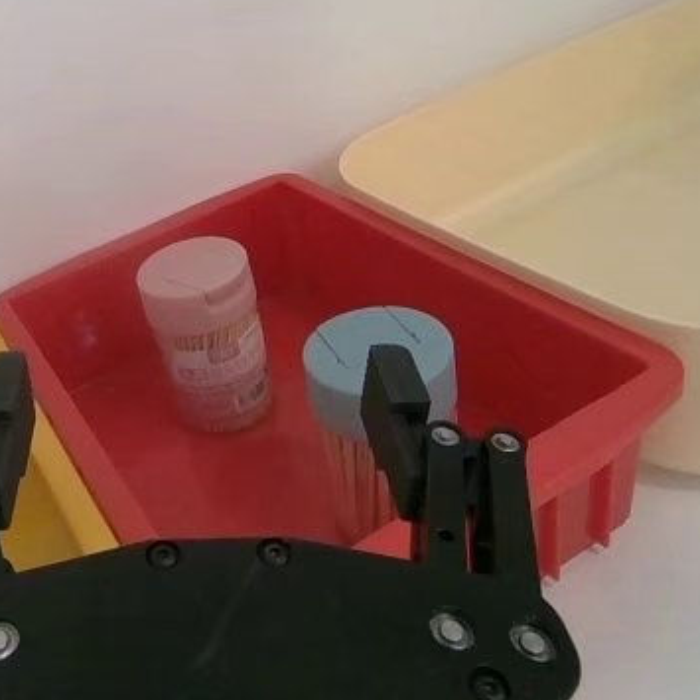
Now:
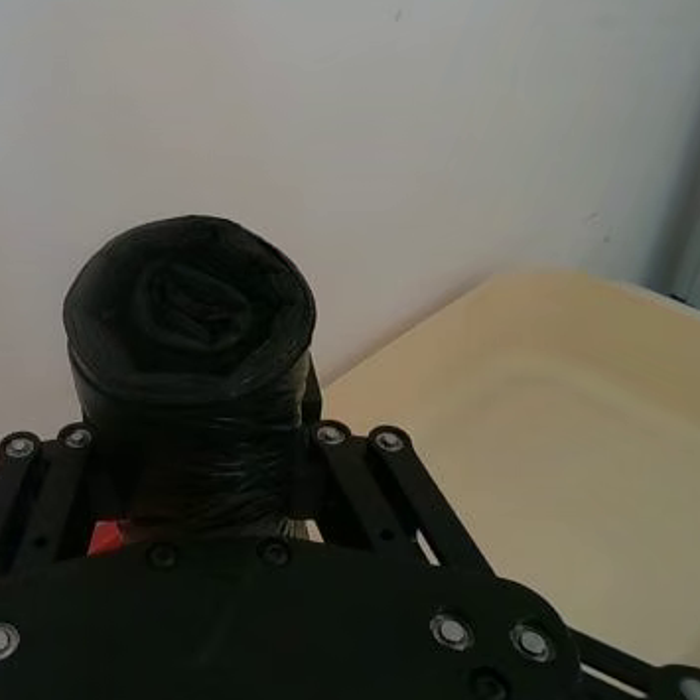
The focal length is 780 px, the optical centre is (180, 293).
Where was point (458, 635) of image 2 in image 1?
on the gripper
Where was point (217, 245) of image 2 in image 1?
moved
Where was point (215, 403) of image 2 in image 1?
moved
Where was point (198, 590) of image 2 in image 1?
on the gripper
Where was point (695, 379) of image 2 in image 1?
out of view
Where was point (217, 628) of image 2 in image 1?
on the gripper
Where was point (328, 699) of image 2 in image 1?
on the gripper
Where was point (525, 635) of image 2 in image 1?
on the gripper
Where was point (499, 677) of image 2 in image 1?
on the gripper
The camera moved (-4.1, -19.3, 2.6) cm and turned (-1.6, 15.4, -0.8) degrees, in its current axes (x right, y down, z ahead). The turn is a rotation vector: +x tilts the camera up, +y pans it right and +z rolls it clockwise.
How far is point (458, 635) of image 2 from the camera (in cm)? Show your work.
Same point in image 1: it moves with the camera, so can't triangulate
Estimated depth ≈ 10.4 cm
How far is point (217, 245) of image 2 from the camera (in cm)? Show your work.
Same point in image 1: it moved, so can't triangulate
Estimated depth ≈ 14.7 cm
